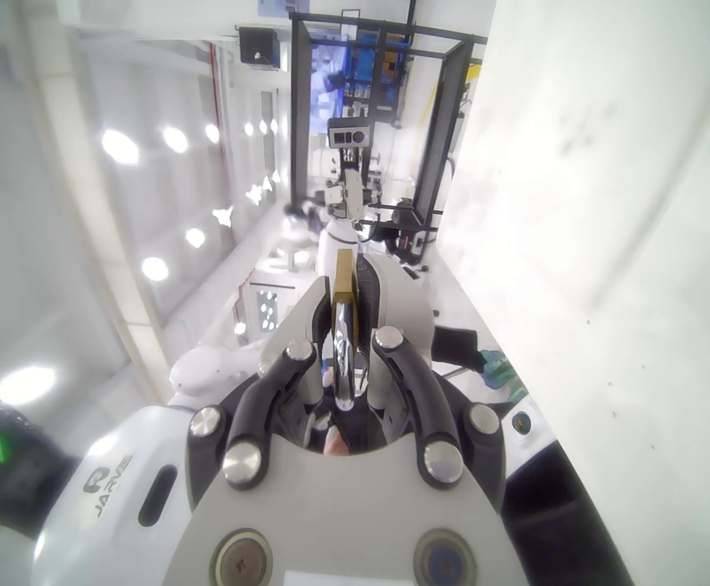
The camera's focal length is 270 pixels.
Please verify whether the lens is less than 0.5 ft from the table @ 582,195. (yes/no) no
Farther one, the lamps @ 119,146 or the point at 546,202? The lamps @ 119,146 is further away.
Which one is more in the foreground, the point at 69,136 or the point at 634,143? The point at 634,143 is in front.
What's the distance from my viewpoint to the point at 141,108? About 10.3 ft from the camera.
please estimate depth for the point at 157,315 I'd estimate 13.3 ft.
